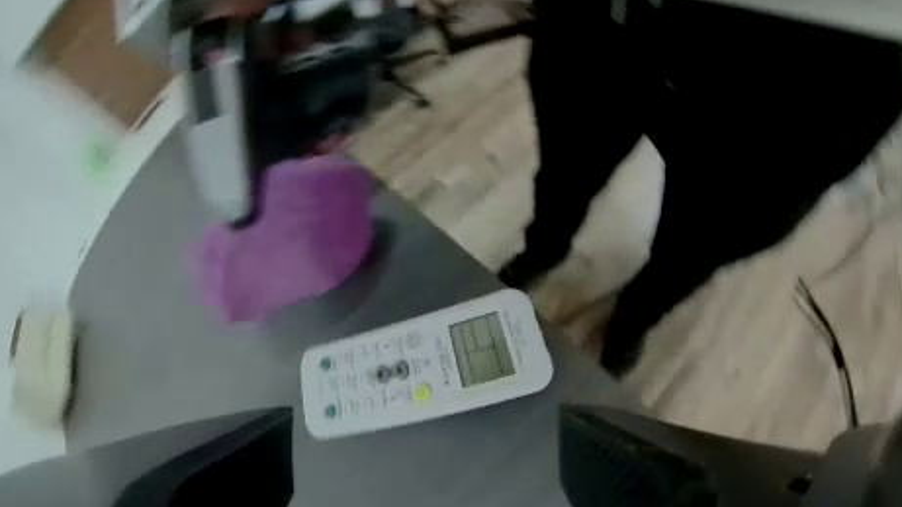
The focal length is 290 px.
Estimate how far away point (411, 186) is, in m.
1.064
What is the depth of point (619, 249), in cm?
81.5
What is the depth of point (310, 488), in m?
0.150
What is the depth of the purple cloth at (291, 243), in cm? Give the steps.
Real size: about 5.4 cm
Endpoints: (258, 209), (333, 286)
Size in pixels = sqrt((333 - 258)^2 + (286 - 209)^2) = 107 px
Distance from the camera = focal length * real size / size in pixels = 290 * 5.4 / 107 = 14.6 cm
